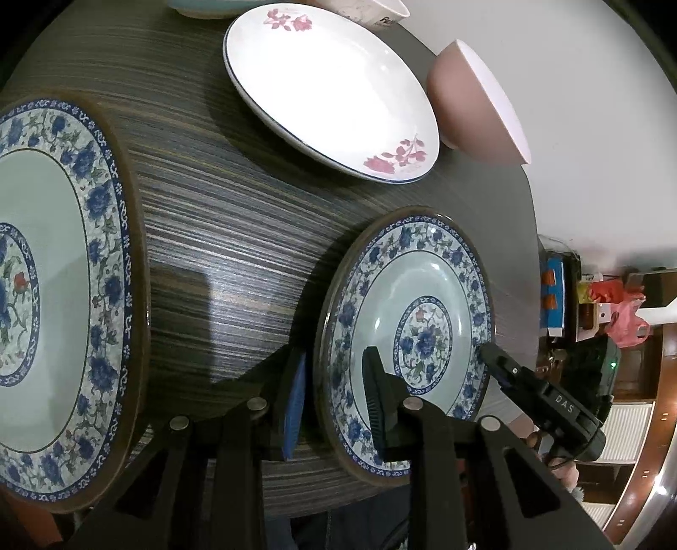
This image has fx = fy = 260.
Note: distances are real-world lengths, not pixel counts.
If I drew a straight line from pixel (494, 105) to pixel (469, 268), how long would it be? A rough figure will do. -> It comes to 14cm.
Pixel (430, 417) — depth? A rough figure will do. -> I'd say 7cm.
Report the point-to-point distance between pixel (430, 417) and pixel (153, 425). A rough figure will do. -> Just about 11cm.
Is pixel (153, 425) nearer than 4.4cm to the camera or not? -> No
